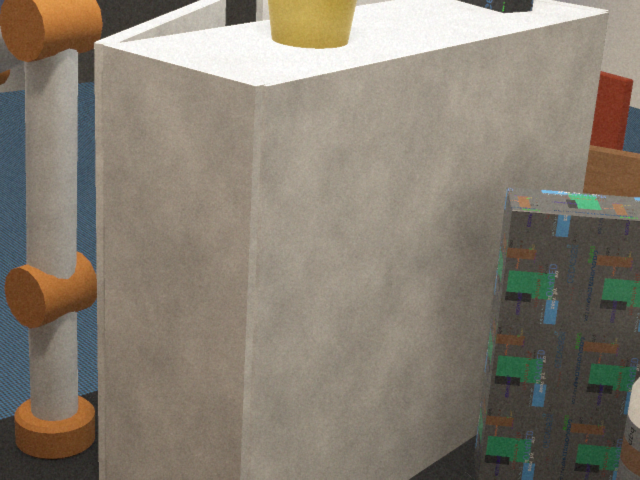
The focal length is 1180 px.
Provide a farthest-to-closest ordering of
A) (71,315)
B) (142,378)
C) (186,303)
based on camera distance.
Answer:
1. (71,315)
2. (142,378)
3. (186,303)

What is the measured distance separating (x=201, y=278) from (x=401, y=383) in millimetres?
255

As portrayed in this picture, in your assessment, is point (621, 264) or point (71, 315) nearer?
point (621, 264)

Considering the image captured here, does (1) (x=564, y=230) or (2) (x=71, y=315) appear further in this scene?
(2) (x=71, y=315)

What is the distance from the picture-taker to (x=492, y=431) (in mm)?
1072

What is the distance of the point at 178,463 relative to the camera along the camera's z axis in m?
0.953

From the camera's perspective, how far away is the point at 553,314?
102.6 centimetres

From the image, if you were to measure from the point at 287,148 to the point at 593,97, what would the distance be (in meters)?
0.471

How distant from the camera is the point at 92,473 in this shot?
108.8 centimetres

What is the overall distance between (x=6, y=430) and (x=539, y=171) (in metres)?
0.578

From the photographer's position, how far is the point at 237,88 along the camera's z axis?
807 millimetres

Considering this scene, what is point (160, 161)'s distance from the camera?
877 mm

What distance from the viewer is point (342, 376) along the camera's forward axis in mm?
972

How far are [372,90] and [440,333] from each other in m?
0.282

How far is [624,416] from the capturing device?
105.6cm

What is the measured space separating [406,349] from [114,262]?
27.2 centimetres

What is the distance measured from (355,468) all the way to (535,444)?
17.2 cm

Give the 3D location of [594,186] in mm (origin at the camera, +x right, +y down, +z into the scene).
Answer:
(541, -106, 2320)

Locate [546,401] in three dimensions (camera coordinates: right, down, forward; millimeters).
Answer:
(203, 145, 1057)

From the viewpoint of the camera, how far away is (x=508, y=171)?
109.4 centimetres

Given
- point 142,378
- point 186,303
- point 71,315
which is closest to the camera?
point 186,303

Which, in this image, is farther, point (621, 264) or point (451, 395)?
point (451, 395)

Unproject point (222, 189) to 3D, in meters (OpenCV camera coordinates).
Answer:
(-0.070, -0.036, 0.841)
